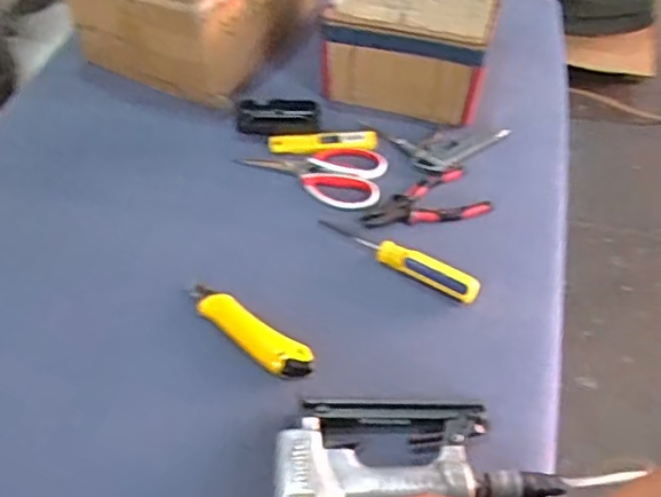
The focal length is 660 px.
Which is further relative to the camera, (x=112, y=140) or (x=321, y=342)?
(x=112, y=140)

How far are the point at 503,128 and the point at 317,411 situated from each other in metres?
0.480

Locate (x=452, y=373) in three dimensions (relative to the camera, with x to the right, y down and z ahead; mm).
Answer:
(121, 125, 656)

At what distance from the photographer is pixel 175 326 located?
2.262 feet

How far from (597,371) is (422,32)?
1002 mm

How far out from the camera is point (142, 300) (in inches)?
27.79

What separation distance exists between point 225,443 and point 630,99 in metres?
1.892

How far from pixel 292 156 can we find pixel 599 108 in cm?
151.8

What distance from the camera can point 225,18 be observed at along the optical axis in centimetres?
83.9

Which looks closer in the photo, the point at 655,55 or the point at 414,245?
the point at 414,245

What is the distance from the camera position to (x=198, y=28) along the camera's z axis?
2.669ft

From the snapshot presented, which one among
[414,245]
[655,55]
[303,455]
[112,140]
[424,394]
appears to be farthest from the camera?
[655,55]

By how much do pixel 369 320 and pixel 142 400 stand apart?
242mm

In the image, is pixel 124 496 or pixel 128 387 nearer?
pixel 124 496

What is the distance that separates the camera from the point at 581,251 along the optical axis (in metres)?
1.730

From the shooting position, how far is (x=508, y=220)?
2.551ft

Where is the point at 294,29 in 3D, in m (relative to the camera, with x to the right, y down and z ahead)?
(-0.054, -0.327, 0.983)

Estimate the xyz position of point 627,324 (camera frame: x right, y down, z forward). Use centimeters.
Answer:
(70.7, 18.1, 156.7)

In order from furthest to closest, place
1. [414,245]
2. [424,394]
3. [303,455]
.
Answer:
1. [414,245]
2. [424,394]
3. [303,455]

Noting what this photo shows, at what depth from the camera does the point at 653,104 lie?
205.4 cm

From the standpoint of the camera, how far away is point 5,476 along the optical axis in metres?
0.612

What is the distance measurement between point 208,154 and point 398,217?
0.256 m

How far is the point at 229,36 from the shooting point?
85.4 cm
